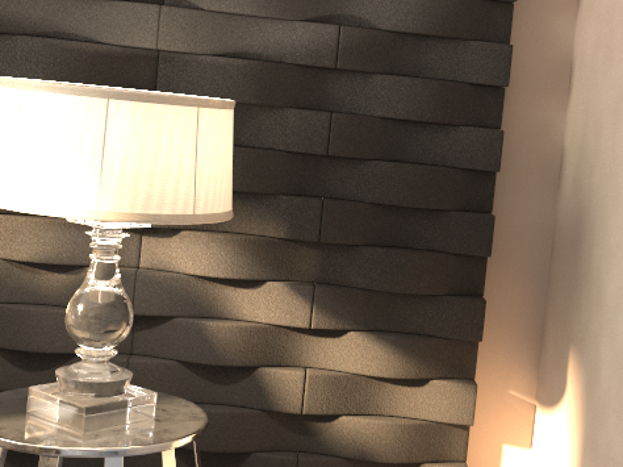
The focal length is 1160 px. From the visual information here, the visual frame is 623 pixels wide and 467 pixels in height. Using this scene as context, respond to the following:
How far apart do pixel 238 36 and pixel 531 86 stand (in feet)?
2.29

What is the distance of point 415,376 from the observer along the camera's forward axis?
2.71m

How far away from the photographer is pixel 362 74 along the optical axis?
2652mm

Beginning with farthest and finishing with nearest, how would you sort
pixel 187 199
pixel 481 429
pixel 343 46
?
pixel 481 429, pixel 343 46, pixel 187 199

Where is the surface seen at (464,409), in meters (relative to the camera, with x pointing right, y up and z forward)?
(0.36, -0.41, 2.71)

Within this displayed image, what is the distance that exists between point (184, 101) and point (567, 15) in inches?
42.1

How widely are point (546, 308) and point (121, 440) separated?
3.58ft

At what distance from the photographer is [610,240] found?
7.22 ft

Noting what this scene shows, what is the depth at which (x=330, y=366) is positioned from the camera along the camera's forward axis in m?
2.73

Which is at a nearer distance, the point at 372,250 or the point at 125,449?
the point at 125,449

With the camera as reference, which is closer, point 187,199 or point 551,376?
point 187,199

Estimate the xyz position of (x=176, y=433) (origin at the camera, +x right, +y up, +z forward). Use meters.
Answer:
(-0.25, -0.37, 2.25)

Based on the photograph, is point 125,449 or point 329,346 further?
point 329,346

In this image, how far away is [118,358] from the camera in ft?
8.87

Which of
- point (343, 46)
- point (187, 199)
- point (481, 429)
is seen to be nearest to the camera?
point (187, 199)

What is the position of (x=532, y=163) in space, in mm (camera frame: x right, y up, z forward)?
(531, 166, 2737)

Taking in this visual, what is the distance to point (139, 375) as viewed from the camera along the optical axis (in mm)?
2701

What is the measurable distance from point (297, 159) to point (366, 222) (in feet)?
0.70

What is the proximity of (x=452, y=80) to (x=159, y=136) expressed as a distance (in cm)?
84

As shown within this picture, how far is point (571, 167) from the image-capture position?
2.61 meters

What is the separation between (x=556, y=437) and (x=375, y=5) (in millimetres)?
1051

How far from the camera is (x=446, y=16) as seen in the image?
2606mm

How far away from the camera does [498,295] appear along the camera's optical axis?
109 inches
